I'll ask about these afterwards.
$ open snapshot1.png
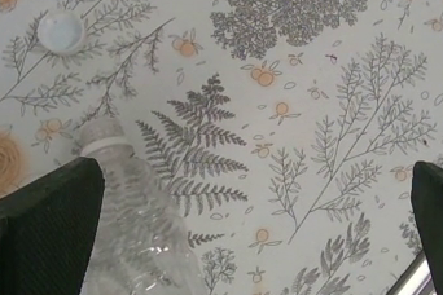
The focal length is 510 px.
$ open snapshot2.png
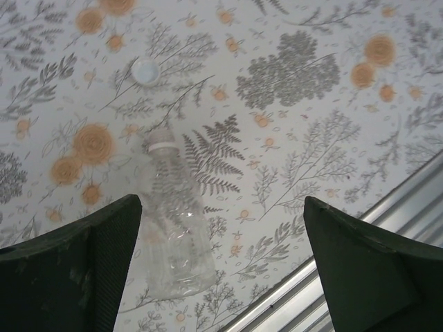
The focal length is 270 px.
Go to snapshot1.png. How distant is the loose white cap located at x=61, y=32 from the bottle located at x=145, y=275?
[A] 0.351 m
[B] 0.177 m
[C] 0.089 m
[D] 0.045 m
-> [B]
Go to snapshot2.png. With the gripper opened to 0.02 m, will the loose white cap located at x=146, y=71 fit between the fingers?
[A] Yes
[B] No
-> [B]
